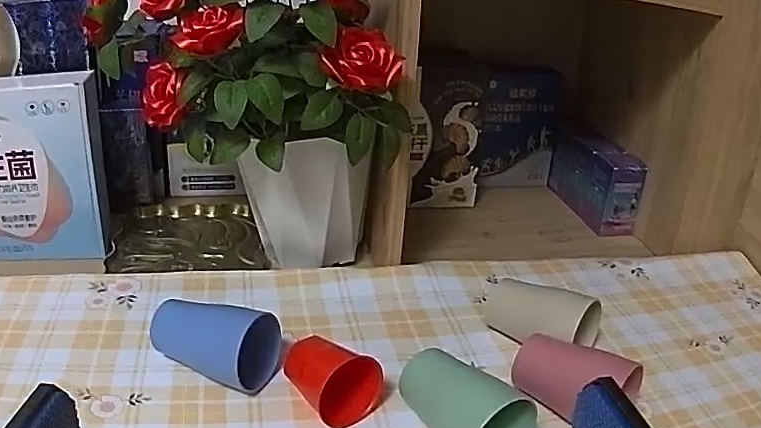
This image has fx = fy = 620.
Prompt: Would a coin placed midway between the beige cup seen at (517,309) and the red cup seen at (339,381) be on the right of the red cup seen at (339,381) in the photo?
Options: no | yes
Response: yes

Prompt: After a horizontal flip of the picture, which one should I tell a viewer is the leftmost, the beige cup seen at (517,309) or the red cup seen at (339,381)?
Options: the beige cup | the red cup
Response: the beige cup

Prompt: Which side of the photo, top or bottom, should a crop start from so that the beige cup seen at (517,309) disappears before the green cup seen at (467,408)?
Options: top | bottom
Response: top

